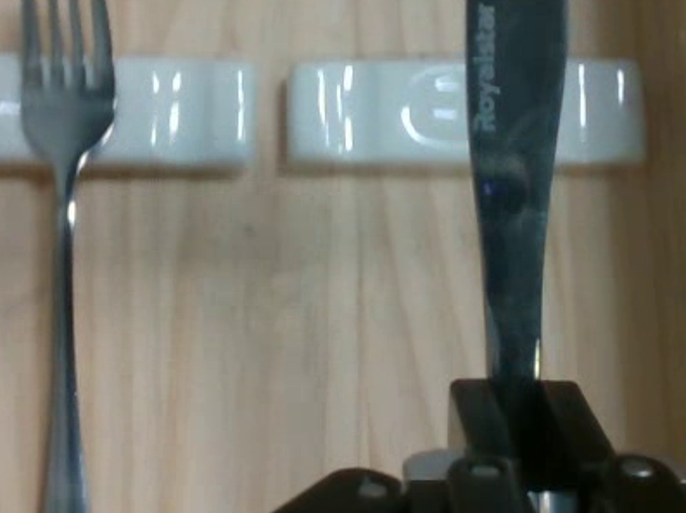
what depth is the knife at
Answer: 17.6 centimetres.
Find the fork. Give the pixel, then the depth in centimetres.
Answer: (66, 284), 29.9 centimetres
